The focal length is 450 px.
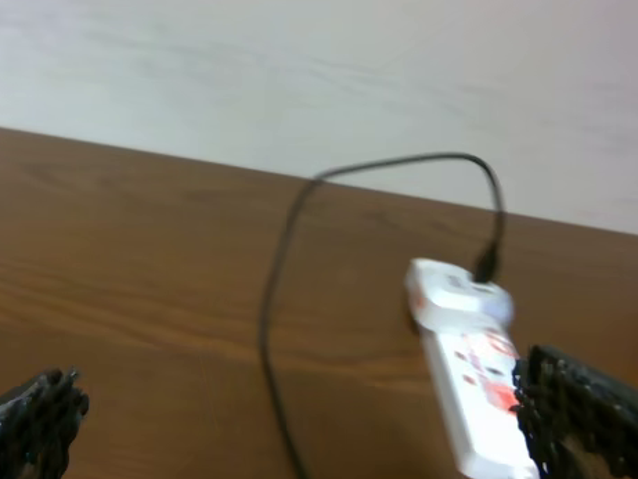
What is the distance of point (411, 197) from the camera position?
0.62 metres

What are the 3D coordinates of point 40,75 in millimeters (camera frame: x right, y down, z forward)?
(-358, -212, 545)

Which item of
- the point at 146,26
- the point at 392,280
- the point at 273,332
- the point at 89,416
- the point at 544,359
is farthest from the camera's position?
the point at 146,26

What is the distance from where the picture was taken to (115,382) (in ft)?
0.92

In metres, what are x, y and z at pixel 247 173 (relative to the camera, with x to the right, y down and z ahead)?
(-0.096, -0.087, 0.588)

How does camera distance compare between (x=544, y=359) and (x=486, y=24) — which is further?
(x=486, y=24)

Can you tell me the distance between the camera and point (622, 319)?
17.97 inches

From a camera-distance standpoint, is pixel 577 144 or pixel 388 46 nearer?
pixel 388 46

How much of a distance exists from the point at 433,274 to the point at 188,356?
196 mm

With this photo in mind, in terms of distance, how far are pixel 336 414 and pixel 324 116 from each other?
0.38 meters

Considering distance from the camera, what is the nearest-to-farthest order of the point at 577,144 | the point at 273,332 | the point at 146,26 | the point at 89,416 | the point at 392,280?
the point at 89,416
the point at 273,332
the point at 392,280
the point at 146,26
the point at 577,144

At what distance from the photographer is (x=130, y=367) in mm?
293

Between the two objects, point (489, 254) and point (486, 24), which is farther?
point (486, 24)

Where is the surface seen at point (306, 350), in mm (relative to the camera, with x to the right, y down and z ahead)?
(-10, 83, 338)

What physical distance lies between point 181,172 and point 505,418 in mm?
443

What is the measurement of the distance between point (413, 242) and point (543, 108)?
23.9 centimetres

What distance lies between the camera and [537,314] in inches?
17.18

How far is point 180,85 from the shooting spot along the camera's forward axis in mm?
548

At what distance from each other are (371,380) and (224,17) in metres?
0.43

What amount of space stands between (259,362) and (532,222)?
18.01 inches

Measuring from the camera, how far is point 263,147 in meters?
0.58

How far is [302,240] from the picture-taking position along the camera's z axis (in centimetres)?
47.3

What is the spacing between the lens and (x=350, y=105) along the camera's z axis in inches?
21.97
